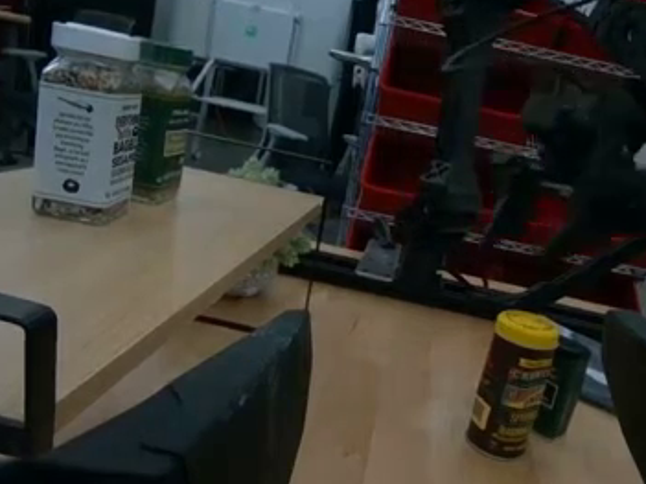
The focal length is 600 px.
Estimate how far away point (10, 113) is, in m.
3.456
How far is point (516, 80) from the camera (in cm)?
214.7
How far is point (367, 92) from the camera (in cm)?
215.9
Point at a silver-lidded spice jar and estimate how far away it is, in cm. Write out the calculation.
Position in the image: (87, 98)
Edges: (79, 220), (95, 28)
Apparent size = sqrt((95 - 79)^2 + (220 - 28)^2) = 193 px
Actual size ≈ 10.6 cm
Depth = focal length * actual size / apparent size = 600 * 10.6 / 193 = 33.0 cm
